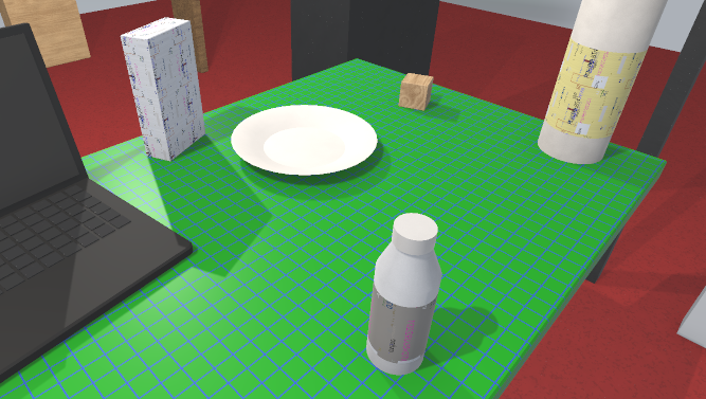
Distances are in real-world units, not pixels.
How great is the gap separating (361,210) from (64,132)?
358mm

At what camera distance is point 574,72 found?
62.7cm

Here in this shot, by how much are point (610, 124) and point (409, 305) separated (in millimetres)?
461

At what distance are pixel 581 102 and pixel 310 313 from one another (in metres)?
0.450

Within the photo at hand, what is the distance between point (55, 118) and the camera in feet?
1.698

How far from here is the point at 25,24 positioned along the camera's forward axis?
0.471 m

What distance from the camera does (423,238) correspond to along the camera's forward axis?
32.0 cm

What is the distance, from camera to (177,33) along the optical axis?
1.904 feet

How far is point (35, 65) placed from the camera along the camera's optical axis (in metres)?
0.487

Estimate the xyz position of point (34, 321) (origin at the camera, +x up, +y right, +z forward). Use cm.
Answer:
(-10.4, -27.2, 39.0)

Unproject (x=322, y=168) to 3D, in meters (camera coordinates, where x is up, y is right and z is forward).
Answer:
(0.040, -0.040, 0.615)

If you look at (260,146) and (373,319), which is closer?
(373,319)

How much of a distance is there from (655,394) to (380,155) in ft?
4.241

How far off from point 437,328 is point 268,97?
52.6cm

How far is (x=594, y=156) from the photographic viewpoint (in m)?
0.675

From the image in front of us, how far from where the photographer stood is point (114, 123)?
2.605 metres

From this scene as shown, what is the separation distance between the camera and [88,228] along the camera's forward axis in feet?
1.609

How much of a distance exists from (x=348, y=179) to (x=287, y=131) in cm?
14.8

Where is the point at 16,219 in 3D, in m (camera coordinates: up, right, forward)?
(-0.022, -0.366, 0.494)
